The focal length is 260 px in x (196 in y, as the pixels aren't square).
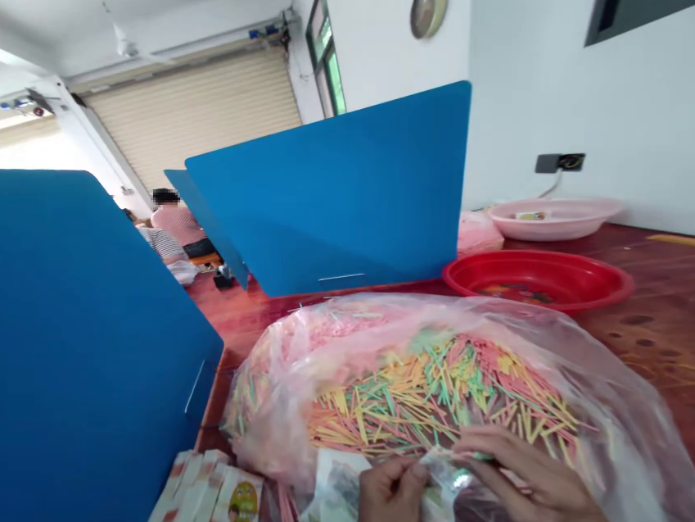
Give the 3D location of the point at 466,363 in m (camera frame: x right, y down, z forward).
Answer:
(0.213, 0.254, 0.530)

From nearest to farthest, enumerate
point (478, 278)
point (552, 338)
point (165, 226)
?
point (552, 338) → point (478, 278) → point (165, 226)

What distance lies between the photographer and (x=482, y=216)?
1094 mm

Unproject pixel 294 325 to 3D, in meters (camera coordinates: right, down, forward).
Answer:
(-0.125, 0.201, 0.580)

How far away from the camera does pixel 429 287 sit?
89.3 centimetres

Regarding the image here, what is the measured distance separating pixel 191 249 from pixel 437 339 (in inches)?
93.67

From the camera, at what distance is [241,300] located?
94.0 centimetres

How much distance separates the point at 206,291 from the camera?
105.9 cm

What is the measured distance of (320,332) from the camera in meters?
0.541

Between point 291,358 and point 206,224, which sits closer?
point 291,358

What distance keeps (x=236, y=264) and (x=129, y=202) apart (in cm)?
535.0

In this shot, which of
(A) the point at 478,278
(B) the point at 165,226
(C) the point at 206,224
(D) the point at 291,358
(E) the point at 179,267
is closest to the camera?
(D) the point at 291,358

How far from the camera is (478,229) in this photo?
0.976 m

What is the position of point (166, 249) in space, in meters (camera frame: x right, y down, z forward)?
(-0.960, -0.081, 1.190)

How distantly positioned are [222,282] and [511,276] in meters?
0.979

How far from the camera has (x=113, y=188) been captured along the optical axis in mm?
3821

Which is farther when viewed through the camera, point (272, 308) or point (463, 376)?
point (272, 308)

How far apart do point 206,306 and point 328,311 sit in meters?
0.587

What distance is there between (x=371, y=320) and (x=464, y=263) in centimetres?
36.1

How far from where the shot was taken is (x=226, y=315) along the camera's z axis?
820 millimetres

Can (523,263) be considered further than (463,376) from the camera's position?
Yes

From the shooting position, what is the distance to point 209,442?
40.2 centimetres

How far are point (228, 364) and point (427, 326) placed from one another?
0.490 metres
